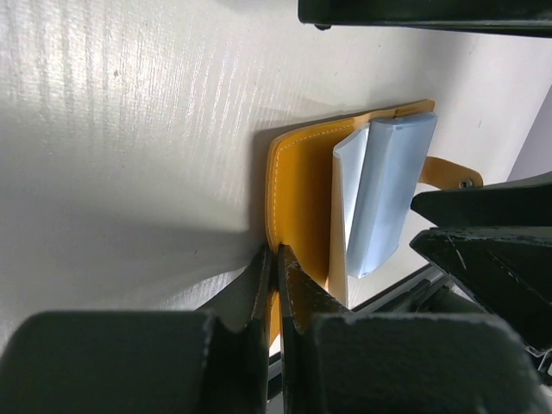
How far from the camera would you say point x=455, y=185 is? From the lens, point x=455, y=185 is about 23 centimetres away.
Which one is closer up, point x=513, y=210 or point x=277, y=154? For point x=513, y=210 versus point x=277, y=154, closer to the camera is point x=277, y=154.
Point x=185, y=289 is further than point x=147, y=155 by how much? From the viewpoint, point x=185, y=289 is farther than point x=147, y=155 by approximately 3 centimetres.
